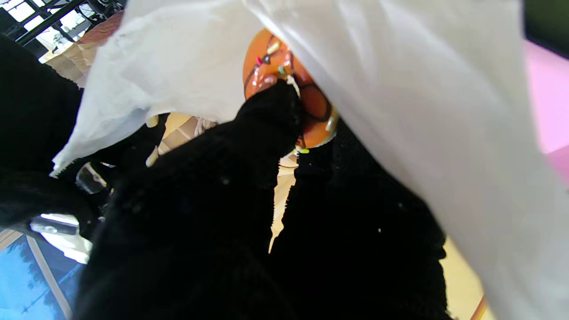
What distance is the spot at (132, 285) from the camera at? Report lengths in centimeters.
It's roughly 5.2 centimetres from the lens.
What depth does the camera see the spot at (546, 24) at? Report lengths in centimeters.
10.7 centimetres or so.
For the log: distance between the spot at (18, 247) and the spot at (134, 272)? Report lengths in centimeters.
About 68.6 centimetres.
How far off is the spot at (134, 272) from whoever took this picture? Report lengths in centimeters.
Around 5.3 centimetres.
